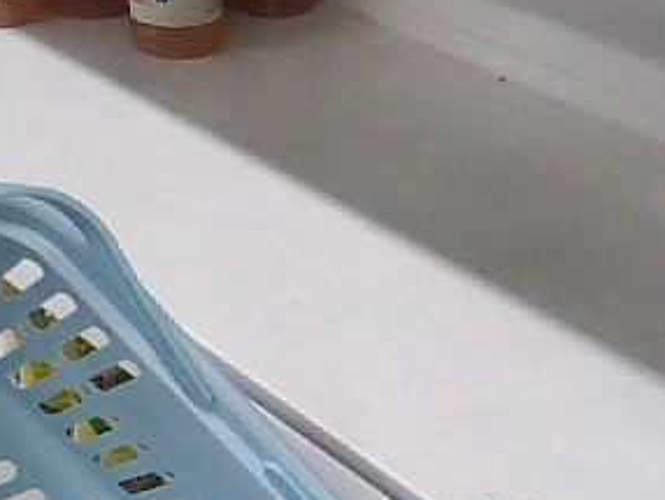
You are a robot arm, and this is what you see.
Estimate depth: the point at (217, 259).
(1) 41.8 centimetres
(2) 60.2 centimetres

(2) 60.2 centimetres

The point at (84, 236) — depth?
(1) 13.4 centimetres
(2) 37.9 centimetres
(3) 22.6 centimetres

(2) 37.9 centimetres

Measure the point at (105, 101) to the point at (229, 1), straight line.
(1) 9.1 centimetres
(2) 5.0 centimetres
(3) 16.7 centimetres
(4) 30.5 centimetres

(3) 16.7 centimetres

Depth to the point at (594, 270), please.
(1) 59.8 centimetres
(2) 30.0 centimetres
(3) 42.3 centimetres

(1) 59.8 centimetres

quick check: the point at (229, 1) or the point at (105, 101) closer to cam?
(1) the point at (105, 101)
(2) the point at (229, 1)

(1) the point at (105, 101)

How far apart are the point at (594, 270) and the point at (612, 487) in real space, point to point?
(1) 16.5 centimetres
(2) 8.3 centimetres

(1) 16.5 centimetres

